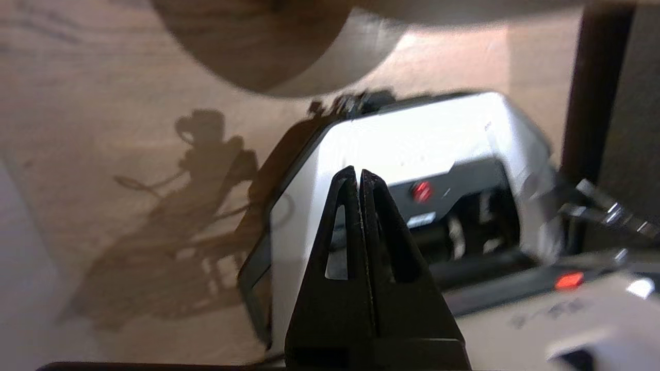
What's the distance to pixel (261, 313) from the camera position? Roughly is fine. 23 inches
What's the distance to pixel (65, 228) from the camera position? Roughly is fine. 29 inches
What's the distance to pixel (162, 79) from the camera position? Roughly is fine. 27 inches
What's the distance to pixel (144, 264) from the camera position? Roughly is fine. 31 inches
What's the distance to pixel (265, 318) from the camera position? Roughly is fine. 23 inches
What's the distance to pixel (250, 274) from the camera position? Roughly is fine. 22 inches
